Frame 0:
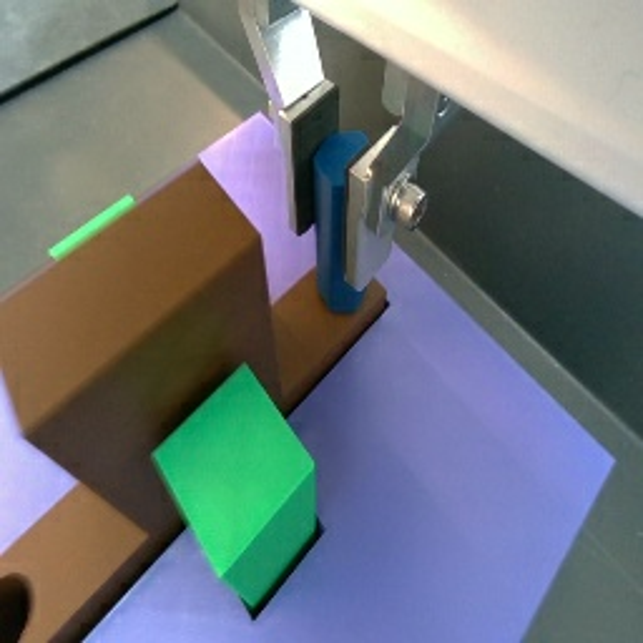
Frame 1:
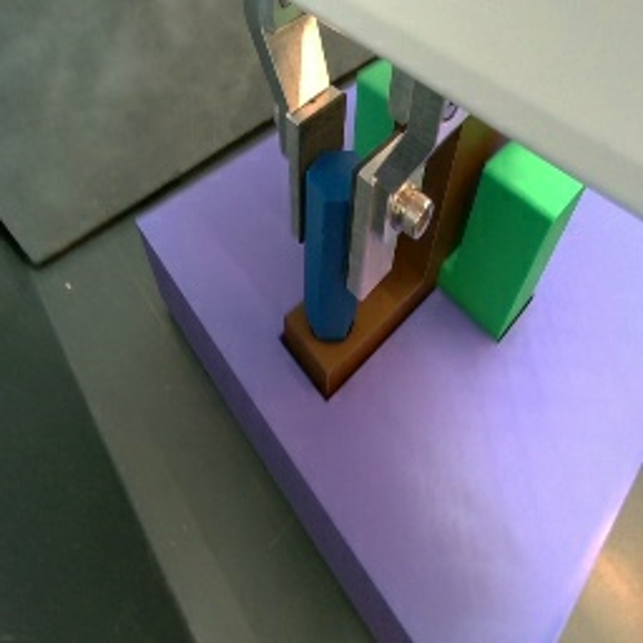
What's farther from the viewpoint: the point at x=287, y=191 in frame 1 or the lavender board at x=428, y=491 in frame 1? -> the point at x=287, y=191 in frame 1
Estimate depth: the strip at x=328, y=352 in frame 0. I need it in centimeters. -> About 16.5 cm from the camera.
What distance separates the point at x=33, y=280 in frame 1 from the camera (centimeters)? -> Around 26.7 cm.
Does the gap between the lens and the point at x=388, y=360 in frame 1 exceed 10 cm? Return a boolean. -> true
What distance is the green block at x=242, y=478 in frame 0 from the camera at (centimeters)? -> I'd say 9.6 cm.
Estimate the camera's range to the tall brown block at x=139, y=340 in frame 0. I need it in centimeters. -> Estimated at 8.5 cm.
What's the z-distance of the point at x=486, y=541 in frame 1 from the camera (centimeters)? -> Somewhere near 13.9 cm.
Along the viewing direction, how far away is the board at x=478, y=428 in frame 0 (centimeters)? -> Its depth is about 15.8 cm.
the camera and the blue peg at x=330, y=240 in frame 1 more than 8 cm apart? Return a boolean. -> true
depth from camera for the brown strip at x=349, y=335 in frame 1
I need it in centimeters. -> About 17.0 cm from the camera.
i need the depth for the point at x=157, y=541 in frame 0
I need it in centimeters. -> The point at x=157, y=541 in frame 0 sits about 13.7 cm away.
